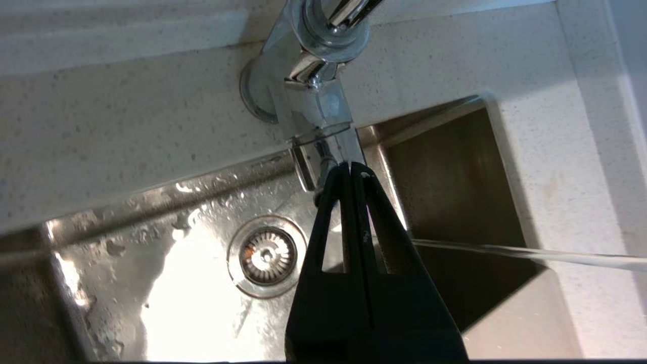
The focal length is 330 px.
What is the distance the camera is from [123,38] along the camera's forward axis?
0.699ft

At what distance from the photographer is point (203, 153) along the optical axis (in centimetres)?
24.8

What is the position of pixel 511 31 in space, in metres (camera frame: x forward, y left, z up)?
(0.375, -0.215, 0.178)

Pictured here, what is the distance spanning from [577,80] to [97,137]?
1.755 ft

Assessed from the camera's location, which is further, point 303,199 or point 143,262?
point 303,199

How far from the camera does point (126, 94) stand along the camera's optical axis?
0.23 meters

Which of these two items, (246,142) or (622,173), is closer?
(246,142)

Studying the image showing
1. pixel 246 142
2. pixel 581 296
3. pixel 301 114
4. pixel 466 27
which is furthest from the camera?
pixel 581 296

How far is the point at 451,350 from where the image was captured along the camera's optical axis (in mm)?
70

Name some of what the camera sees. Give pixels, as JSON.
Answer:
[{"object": "small side lever", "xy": [324, 152]}]

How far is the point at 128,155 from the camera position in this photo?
22.9cm

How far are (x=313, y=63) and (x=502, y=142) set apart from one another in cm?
27.9

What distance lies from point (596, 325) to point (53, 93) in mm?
632

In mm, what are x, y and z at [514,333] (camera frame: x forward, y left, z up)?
(342, -199, -155)

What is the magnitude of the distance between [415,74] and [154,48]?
0.732 feet

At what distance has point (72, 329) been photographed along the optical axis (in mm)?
390

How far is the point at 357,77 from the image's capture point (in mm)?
291

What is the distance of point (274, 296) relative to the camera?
1.581ft
